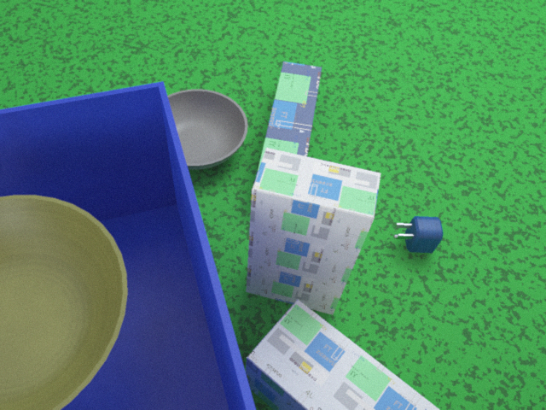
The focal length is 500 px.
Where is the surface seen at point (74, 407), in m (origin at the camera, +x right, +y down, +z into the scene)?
(-0.167, 0.170, 0.411)

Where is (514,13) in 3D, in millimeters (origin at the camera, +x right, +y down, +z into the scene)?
(366, -291, 780)

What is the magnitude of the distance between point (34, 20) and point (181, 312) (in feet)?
1.662

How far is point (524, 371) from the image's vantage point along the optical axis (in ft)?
1.518

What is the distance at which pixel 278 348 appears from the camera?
15.03 inches

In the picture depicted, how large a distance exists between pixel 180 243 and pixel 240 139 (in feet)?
0.462

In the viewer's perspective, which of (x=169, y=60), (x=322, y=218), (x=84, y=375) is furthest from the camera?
(x=169, y=60)

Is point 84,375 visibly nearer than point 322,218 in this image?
Yes

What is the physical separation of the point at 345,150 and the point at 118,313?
370mm

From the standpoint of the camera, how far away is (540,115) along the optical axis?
0.655m

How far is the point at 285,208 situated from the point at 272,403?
0.171m

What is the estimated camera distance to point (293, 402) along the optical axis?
0.371 metres

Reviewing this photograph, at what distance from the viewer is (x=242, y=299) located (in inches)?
18.97

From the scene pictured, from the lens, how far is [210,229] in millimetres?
524

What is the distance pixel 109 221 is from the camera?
51.7 cm

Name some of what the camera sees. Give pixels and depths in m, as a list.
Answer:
- box (307, 228): 0.371 m
- plug (421, 234): 0.496 m
- bowl (207, 126): 0.602 m

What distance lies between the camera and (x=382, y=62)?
69.6 centimetres

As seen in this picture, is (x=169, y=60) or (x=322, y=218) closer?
(x=322, y=218)
